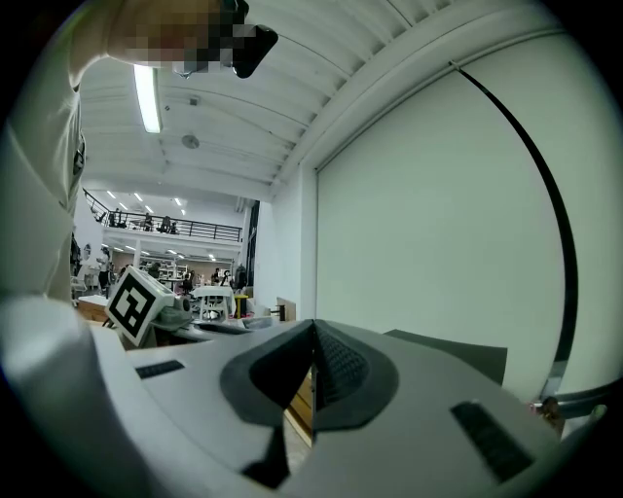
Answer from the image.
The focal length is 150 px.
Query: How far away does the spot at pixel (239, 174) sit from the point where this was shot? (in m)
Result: 2.21
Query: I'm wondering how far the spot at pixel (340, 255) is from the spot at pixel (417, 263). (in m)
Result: 0.65
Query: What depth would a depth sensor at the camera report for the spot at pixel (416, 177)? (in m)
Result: 0.75
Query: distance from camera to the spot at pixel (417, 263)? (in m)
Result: 0.74
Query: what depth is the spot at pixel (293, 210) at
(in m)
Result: 1.76
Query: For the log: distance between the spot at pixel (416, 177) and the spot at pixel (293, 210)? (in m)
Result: 1.34
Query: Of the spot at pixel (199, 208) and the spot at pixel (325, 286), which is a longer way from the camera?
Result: spot at pixel (199, 208)
